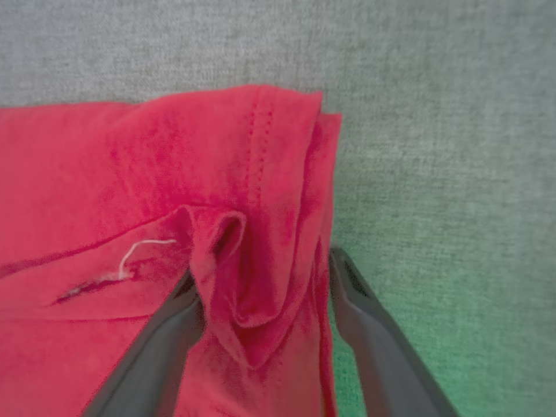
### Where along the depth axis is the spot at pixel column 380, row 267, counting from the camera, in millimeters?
about 89 mm

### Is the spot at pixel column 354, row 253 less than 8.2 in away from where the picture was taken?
yes

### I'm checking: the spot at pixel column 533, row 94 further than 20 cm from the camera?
no

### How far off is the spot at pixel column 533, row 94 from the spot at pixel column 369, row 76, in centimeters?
about 4.5 cm

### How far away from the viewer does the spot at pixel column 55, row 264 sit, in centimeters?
about 10.7 cm

